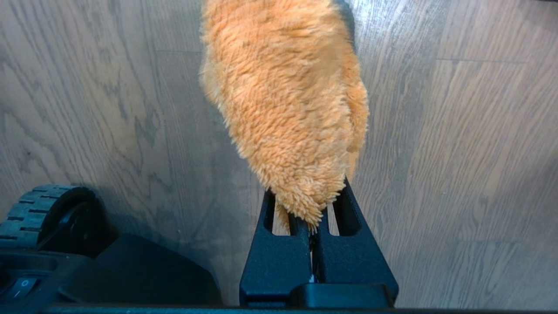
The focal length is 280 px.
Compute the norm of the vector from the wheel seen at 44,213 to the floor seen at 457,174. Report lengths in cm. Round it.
61 cm
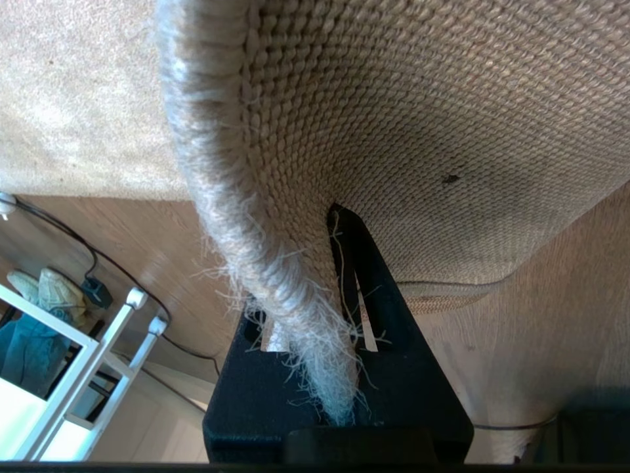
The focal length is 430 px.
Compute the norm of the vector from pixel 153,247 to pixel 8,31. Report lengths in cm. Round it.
42 cm
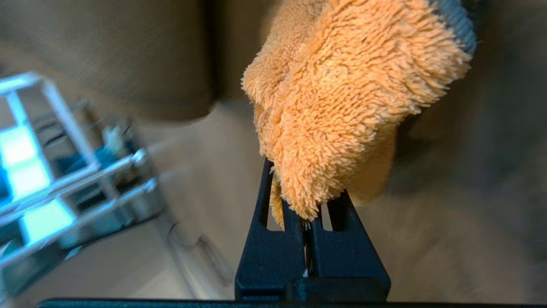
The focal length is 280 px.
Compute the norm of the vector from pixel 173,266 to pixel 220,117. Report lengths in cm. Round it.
223 cm
